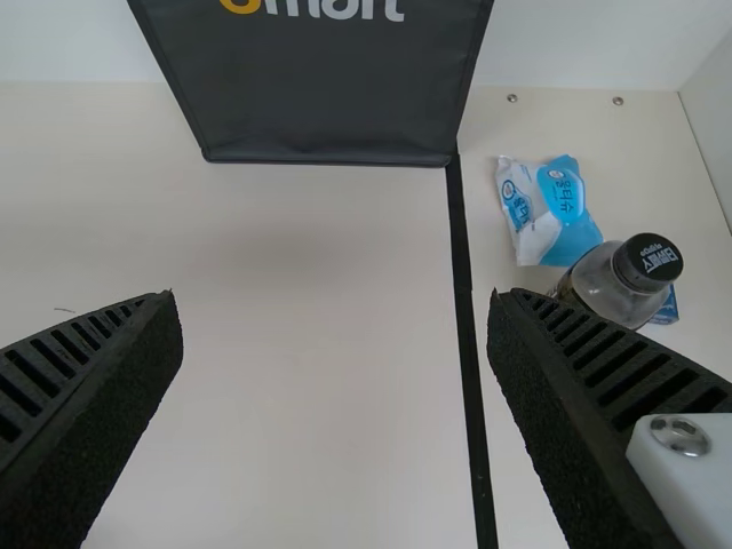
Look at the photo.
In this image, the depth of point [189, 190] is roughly 51.6 cm.
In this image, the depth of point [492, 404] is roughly 42.3 cm.
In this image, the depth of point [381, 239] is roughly 49.3 cm.
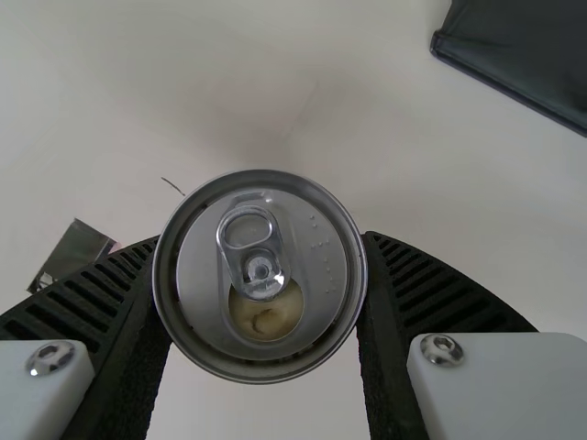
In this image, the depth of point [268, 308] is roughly 9.1 cm.
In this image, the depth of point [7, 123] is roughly 26.4 cm.
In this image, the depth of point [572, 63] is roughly 23.1 cm.
